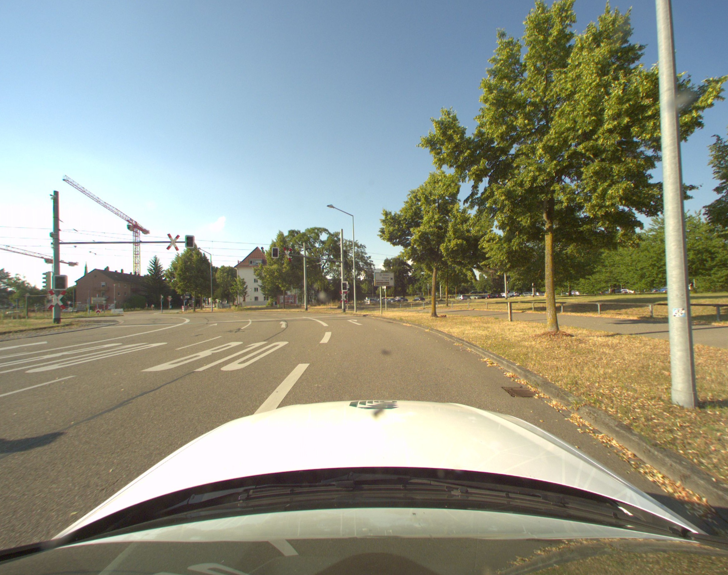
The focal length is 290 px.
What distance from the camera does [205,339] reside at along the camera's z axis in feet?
37.4

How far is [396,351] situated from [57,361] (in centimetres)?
894

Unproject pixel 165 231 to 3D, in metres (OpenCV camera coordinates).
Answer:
(-15.13, -4.21, 22.49)

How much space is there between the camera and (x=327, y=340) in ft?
33.7

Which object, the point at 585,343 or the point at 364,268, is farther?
the point at 364,268

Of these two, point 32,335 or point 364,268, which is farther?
point 364,268

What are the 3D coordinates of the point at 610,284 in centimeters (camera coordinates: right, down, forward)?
(3586, -41, 4155)

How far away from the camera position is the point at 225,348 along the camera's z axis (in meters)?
9.26

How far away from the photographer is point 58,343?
1134 cm

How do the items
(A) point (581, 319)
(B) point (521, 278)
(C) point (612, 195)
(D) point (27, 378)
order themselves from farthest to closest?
(B) point (521, 278) > (A) point (581, 319) > (D) point (27, 378) > (C) point (612, 195)

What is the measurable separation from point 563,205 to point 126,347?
1350 centimetres

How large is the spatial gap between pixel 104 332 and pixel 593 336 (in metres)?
21.2

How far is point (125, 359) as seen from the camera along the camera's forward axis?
306 inches

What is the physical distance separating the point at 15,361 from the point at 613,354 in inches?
584

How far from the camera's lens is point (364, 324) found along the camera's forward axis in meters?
16.6

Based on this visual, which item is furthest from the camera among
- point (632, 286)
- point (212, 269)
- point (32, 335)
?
point (212, 269)

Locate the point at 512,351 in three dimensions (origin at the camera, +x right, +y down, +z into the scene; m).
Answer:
(3.49, 1.49, 6.73)

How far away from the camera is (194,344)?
33.2ft

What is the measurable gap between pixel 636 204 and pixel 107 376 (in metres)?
11.9

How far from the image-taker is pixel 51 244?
1943 centimetres

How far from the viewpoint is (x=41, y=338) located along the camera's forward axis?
43.5ft

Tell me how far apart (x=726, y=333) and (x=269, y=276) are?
3968 centimetres
